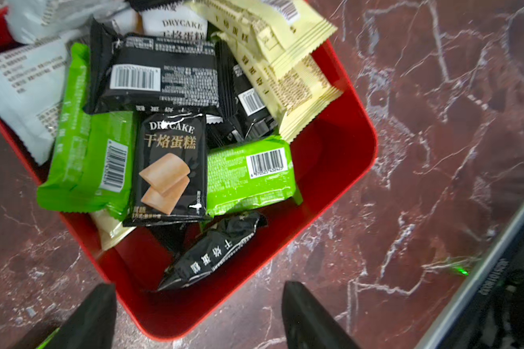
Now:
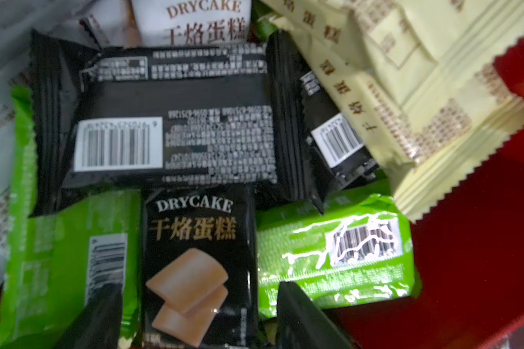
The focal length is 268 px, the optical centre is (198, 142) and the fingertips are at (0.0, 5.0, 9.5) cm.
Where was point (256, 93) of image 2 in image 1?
[209, 63]
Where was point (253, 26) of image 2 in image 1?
[208, 38]
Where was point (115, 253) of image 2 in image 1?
[120, 155]
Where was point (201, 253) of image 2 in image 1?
[174, 156]
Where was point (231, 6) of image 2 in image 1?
[197, 26]
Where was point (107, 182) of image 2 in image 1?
[128, 97]
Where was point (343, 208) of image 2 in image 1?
[255, 142]
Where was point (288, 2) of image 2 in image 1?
[226, 23]
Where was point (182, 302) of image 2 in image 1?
[161, 186]
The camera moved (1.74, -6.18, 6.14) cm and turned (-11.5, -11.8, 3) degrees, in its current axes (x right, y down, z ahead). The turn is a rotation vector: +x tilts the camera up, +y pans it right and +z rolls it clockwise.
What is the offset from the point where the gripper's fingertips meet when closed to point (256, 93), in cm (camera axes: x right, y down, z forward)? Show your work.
In image 1: (209, 63)
Lens distortion: small
With the camera's turn undone = (209, 63) rotated by (11.5, 11.8, -3) degrees = (263, -6)
Shift in y = -6 − 93 = -99 px
Pixels from centre = -6 − 142 = -148 px
Depth = (focal length × move down − pixels from centre × move ahead) ÷ shift = (268 × (-6.18) − (-148) × 6.14) ÷ (-99) = (-1656.24 − (-908.72)) ÷ (-99) = -747.52 ÷ (-99) = 7.6 cm
Right of the camera = (x − centre x) × depth ÷ focal length = (256 − 198) × 7.6 ÷ 268 = 1.6 cm
Down from the camera = (y − centre y) × depth ÷ focal length = (93 − 142) × 7.6 ÷ 268 = -1.4 cm
From the fingertips = (right, down, depth) − fingertips = (1.6, -1.4, 7.6) − (0.0, 5.0, 9.5) = (1.6, -6.4, -1.9) cm
Is that point where the fingertips would close? no
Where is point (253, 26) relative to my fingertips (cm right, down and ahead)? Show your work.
In image 1: (208, 38)
Lens distortion: small, but non-square pixels can throw off triangulation
Estimated depth ≈ 10.2 cm
Right of the camera ≈ 2.1 cm
Down from the camera ≈ -4.1 cm
From the fingertips = (right, down, depth) − fingertips = (2.1, -4.1, 10.2) − (0.0, 5.0, 9.5) = (2.1, -9.1, 0.7) cm
Is that point where the fingertips would close? no
